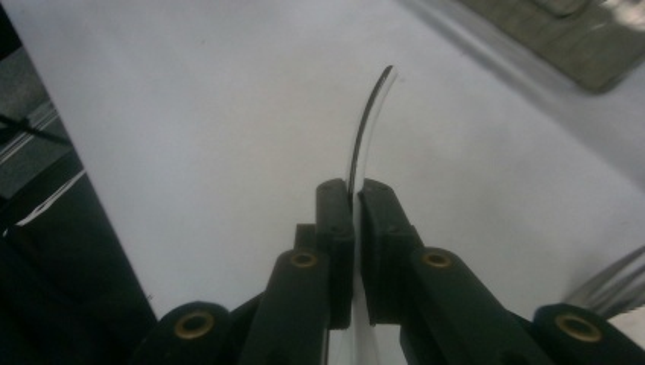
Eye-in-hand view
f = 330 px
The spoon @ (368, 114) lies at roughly 197 millimeters from the camera.
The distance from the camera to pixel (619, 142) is 167 millimeters.
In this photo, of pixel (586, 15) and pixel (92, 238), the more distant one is pixel (92, 238).
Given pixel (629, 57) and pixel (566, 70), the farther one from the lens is pixel (566, 70).
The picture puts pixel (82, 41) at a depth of 269 millimeters.
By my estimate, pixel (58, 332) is 240 millimeters from the camera.
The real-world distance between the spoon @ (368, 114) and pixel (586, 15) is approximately 109 millimeters.
